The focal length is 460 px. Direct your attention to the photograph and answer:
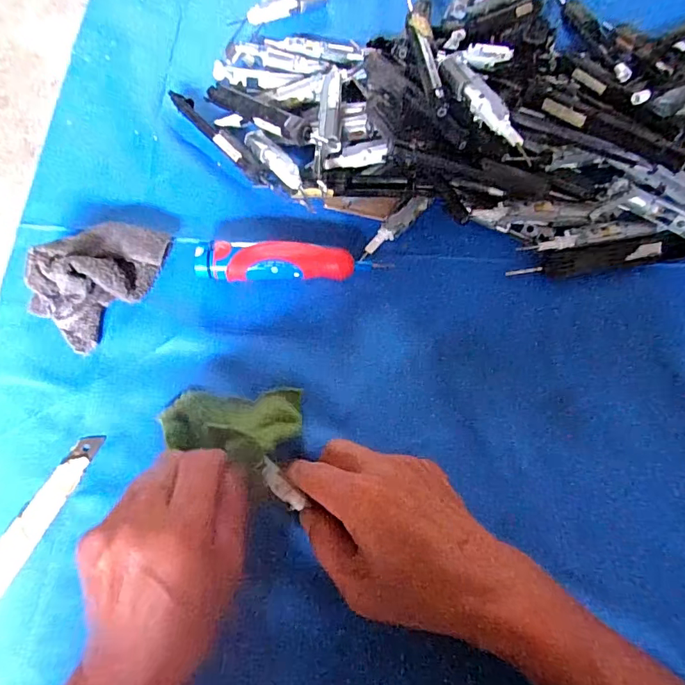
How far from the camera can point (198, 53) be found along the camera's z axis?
0.498 m

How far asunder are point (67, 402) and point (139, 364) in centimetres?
5.9

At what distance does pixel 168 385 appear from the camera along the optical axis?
361 mm

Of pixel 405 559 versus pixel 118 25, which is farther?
pixel 118 25

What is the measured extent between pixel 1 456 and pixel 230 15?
50.7cm

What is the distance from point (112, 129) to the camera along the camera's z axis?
0.453 metres

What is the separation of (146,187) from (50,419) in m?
0.221

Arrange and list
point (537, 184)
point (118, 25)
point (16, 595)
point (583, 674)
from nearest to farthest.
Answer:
point (583, 674)
point (16, 595)
point (537, 184)
point (118, 25)

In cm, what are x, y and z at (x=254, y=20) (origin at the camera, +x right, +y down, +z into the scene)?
(-9.6, -34.9, 49.8)

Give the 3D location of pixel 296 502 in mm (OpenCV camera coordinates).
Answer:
(-31, 107, 308)

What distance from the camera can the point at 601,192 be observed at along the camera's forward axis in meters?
0.377

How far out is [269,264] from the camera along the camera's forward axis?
0.373m

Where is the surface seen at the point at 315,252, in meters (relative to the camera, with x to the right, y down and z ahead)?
(-0.022, -0.074, 0.380)

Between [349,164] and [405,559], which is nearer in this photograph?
[405,559]

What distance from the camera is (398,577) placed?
240mm

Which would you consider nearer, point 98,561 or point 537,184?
point 98,561

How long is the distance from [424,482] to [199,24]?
1.788ft

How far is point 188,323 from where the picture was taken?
37.8 centimetres

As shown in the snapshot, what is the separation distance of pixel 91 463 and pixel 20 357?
0.358 feet

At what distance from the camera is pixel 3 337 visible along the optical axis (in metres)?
0.369

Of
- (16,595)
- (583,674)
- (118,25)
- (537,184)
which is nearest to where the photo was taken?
(583,674)

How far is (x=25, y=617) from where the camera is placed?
0.299 metres

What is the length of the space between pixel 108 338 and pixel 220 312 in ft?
0.304
